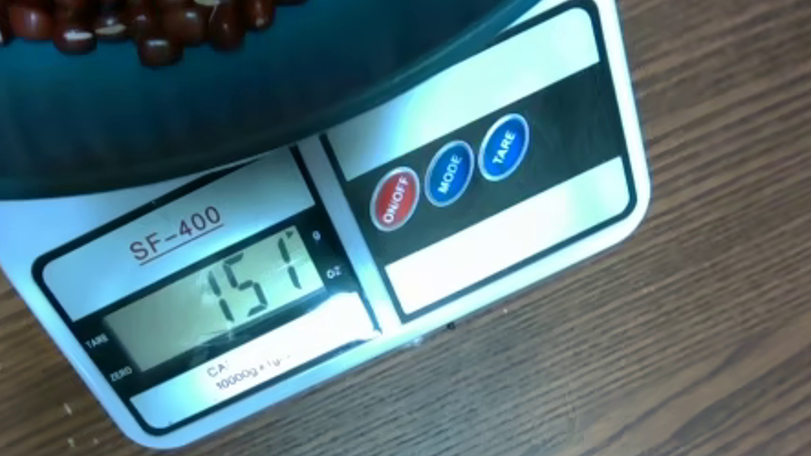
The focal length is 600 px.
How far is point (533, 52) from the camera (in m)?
0.135
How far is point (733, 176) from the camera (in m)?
0.169
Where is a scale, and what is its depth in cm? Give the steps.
Position in the image: (224, 282)
Opposite edges: (50, 333), (635, 116)
Size in the image = sqrt((635 - 50)^2 + (333 - 116)^2) = 624 px
Real size: about 15.1 cm
Distance = focal length * real size / size in the image = 600 * 15.1 / 624 = 14.5 cm
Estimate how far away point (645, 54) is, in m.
0.157
